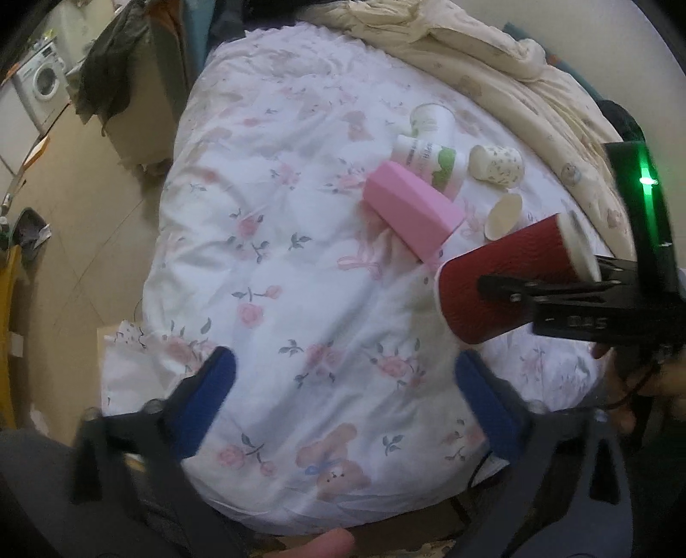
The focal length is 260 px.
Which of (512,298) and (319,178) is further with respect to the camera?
(319,178)

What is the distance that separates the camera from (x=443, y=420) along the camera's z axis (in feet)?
0.636

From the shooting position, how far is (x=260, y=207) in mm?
239

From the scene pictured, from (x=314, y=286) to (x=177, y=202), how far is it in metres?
0.165

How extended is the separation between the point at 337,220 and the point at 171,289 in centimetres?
16.9

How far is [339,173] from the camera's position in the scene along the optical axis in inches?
11.24

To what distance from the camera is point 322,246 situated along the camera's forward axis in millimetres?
248

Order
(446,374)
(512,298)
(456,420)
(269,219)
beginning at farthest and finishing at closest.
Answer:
(269,219) → (446,374) → (456,420) → (512,298)

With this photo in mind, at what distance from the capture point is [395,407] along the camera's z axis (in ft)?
0.647

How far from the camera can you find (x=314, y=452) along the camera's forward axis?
6.50 inches

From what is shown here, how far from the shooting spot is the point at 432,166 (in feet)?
0.831

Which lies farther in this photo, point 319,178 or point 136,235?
point 136,235

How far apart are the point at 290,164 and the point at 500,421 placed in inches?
11.71

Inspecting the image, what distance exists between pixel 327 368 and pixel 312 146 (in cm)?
25.3

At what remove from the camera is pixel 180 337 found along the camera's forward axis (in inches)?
6.55

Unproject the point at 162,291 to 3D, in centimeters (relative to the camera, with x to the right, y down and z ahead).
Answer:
(-15.4, 1.4, 18.4)

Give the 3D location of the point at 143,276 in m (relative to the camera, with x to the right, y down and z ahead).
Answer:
(-0.621, 0.002, 0.644)
